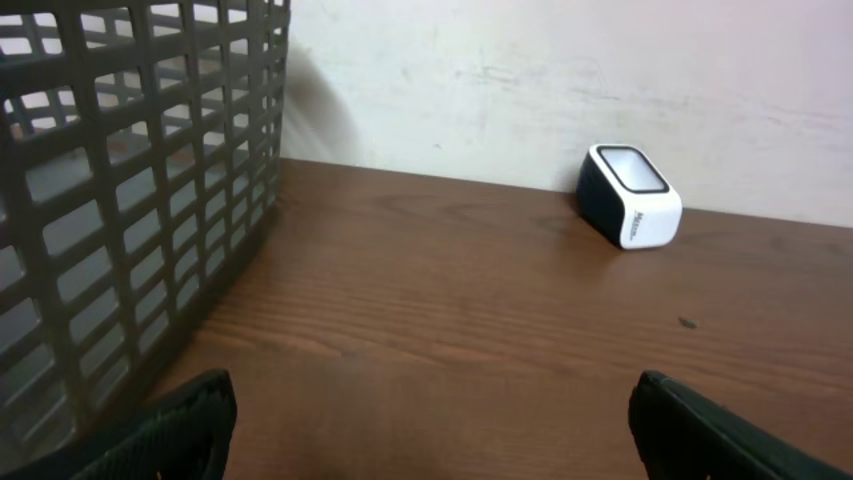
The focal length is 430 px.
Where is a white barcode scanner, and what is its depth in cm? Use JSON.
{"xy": [629, 195], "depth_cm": 48.4}
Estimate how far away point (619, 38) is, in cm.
52.4
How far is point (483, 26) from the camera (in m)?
0.52
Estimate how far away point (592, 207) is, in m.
0.54
